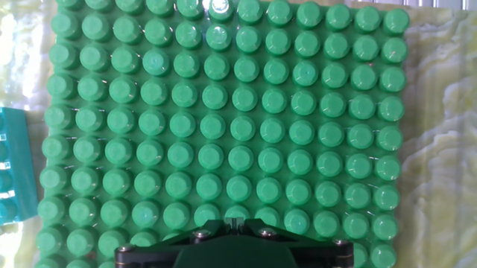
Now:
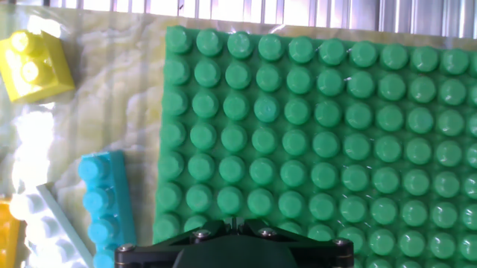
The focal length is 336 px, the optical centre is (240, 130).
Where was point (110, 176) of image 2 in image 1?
[4, 131]
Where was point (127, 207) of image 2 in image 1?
[25, 165]
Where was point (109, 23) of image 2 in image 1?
out of view
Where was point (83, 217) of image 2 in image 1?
out of view
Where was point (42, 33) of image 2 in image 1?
out of view
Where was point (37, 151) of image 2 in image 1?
out of view
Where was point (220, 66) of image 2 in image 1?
[110, 21]
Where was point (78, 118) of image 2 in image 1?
out of view
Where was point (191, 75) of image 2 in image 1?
[82, 30]
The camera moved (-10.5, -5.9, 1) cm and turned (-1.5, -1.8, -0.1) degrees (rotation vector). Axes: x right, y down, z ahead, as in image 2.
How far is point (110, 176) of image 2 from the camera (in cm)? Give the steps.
Same point in image 1: (4, 131)
Lens distortion: small
Corrected for the turn = (4, 131) rotated by (1.5, 1.8, 0.1) degrees = (19, 122)
Disparity in x = 19 - 110 = -91 px
Pixels from centre = 19 - 240 = -221 px
Depth = (focal length * move right - pixels from centre * move ahead) / disparity = (336 * (-10.5) - (-221) * 1) / (-91) = (-3528 - (-221)) / (-91) = -3307 / (-91) = 36.3 cm
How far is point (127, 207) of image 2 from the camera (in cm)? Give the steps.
Same point in image 1: (25, 165)
Lens distortion: small
Corrected for the turn = (25, 165) rotated by (1.5, 1.8, 0.1) degrees = (40, 155)
Disparity in x = 40 - 127 = -87 px
Pixels from centre = 40 - 240 = -200 px
Depth = (focal length * move right - pixels from centre * move ahead) / disparity = (336 * (-10.5) - (-200) * 1) / (-87) = (-3528 - (-200)) / (-87) = -3328 / (-87) = 38.3 cm
